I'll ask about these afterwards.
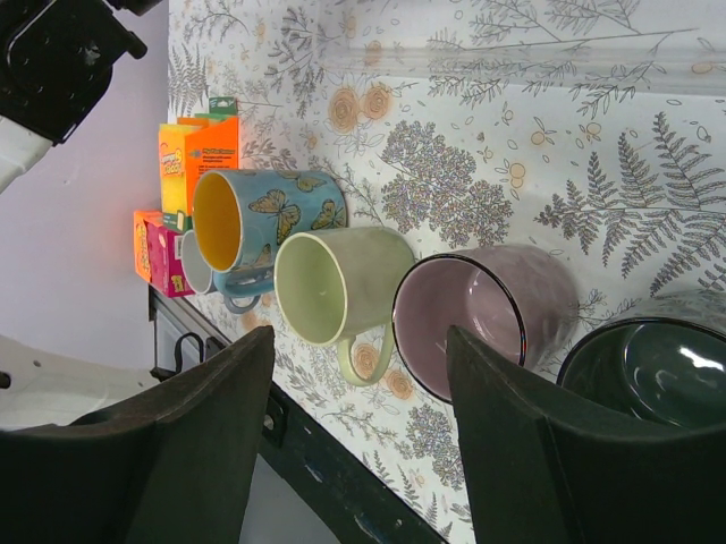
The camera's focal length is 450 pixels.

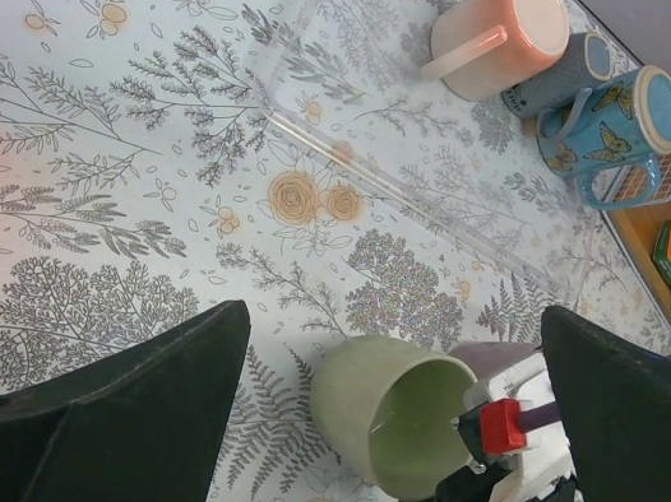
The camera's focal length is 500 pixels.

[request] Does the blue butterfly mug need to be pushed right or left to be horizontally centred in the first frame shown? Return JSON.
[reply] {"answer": "right"}
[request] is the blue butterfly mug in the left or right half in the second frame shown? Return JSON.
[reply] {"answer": "right"}
